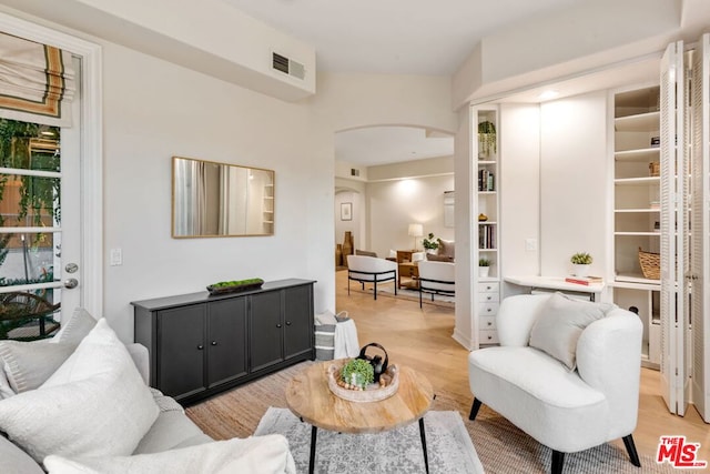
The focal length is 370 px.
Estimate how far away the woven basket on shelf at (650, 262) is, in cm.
326.8
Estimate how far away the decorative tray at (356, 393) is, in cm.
181.2
